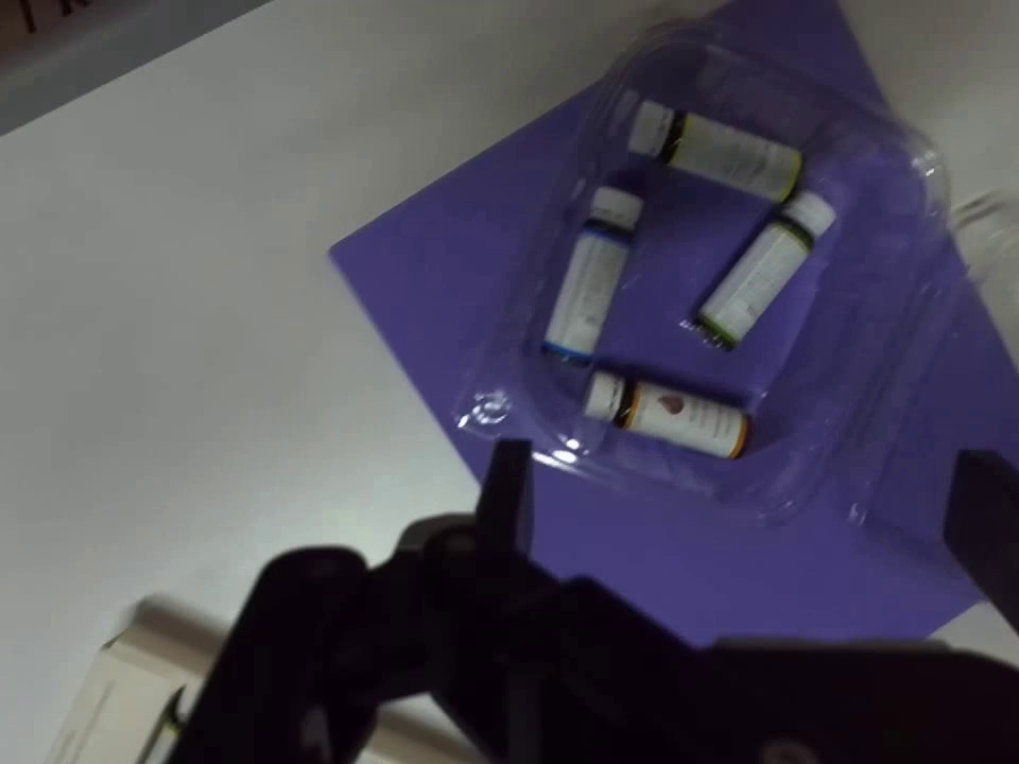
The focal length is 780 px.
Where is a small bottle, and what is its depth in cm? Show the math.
Position in the image: (649, 410)
Edges: (588, 393), (746, 437)
Apparent size = sqrt((746 - 588)^2 + (437 - 393)^2) = 164 px
True size: about 7.7 cm
Distance from the camera = focal length * true size / apparent size = 780 * 7.7 / 164 = 36.6 cm
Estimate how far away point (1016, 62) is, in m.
0.382
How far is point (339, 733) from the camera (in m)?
0.094
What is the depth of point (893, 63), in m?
0.374
